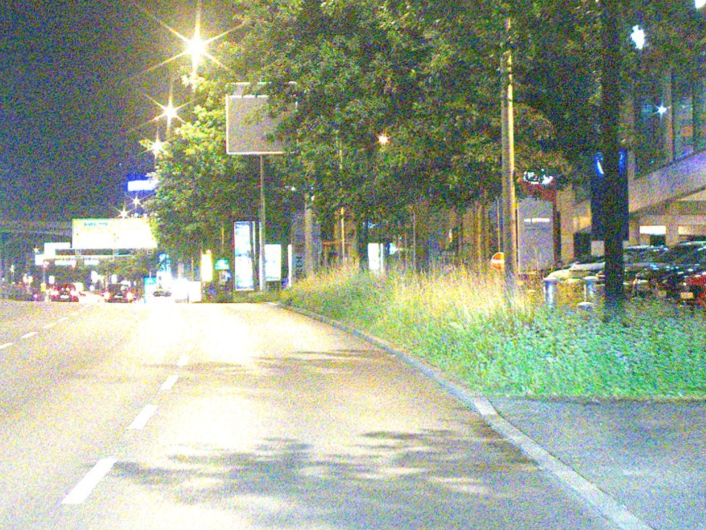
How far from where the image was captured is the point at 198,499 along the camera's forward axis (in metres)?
14.4

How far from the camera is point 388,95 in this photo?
45291 millimetres

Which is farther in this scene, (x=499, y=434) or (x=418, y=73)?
(x=418, y=73)

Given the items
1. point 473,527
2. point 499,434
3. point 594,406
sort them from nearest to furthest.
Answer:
1. point 473,527
2. point 499,434
3. point 594,406

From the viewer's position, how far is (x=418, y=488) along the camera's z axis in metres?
15.1

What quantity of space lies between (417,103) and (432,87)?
0.93 meters

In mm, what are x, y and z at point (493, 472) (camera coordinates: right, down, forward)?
(993, 1456, 16188)

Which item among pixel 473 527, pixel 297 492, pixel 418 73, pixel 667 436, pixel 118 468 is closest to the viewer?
pixel 473 527

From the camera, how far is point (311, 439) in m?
19.1

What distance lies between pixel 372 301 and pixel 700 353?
31339 millimetres

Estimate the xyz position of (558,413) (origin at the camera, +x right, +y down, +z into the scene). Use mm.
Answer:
(1870, 1344, 20895)

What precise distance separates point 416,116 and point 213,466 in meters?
29.8

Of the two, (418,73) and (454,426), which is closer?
(454,426)

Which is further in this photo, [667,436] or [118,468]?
[667,436]

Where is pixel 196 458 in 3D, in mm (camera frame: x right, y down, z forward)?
(-1179, 1450, 17258)

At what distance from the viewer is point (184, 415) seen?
21596mm

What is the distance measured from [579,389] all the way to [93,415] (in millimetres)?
4665

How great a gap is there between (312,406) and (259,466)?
6.25m

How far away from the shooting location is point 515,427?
20099 mm

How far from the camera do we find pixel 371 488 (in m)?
15.1

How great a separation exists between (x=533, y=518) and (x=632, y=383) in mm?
8457

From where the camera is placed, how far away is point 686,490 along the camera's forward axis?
47.3 ft

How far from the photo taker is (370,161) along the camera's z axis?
5883 cm
